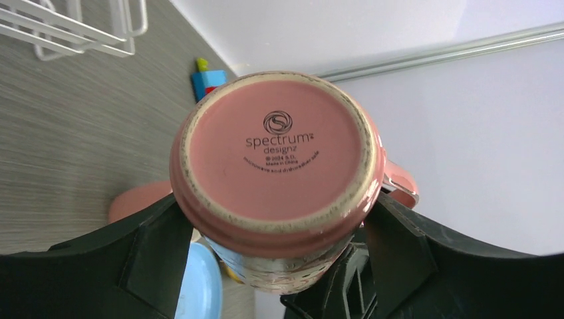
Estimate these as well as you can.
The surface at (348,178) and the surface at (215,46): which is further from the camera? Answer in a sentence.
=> That would be the surface at (215,46).
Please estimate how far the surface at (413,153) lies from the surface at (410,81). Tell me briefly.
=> approx 212 millimeters
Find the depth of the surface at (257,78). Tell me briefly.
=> Roughly 124 millimeters from the viewpoint.
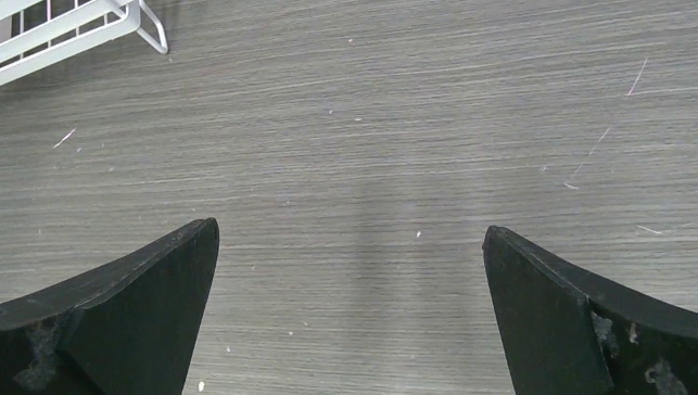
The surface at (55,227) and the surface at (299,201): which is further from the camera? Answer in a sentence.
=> That would be the surface at (55,227).
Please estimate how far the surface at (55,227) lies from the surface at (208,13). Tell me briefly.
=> approx 212 millimeters
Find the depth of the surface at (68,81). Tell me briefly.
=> Roughly 411 millimeters from the viewpoint.
